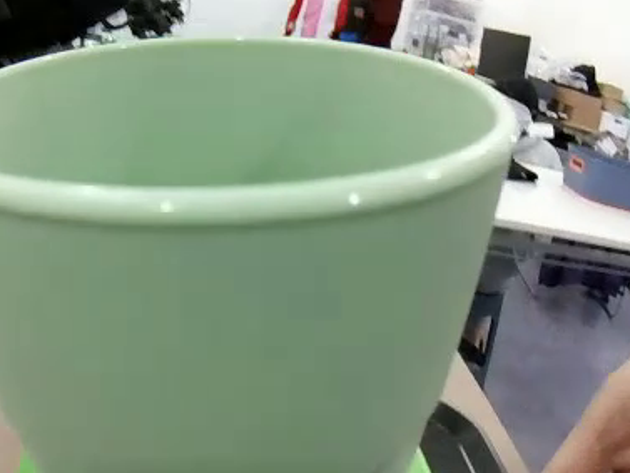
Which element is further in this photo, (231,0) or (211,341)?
(231,0)

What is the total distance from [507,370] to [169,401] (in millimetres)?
2392

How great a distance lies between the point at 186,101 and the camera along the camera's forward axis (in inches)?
4.57

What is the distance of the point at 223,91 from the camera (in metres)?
0.117

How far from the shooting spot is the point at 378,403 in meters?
0.069

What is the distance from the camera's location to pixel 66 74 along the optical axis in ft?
0.330

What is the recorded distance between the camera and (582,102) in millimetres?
3618

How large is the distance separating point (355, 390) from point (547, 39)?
506.9cm

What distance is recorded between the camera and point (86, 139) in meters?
0.108

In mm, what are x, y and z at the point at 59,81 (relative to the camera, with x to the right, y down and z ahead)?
(-46, -29, 100)

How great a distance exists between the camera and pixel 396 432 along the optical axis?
0.076 m

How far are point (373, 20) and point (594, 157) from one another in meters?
2.127

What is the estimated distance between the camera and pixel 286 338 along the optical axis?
5.7 centimetres

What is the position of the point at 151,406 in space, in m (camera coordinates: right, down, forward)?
(-0.017, 0.018, 0.059)

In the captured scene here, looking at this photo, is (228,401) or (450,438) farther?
(450,438)

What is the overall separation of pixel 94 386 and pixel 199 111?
0.235 feet
